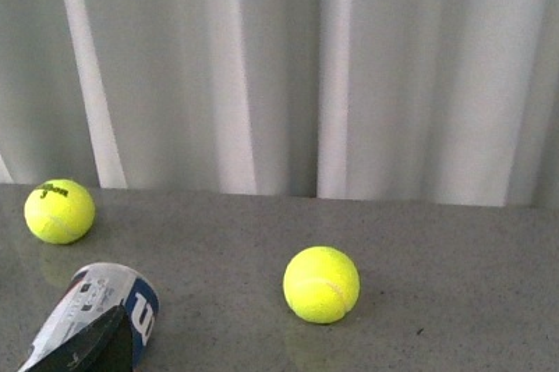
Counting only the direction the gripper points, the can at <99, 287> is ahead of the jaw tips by 25.5 centimeters.
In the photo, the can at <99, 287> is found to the left of the gripper.
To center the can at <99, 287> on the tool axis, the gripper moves 16.8 centimeters to the left and 19.9 centimeters down.
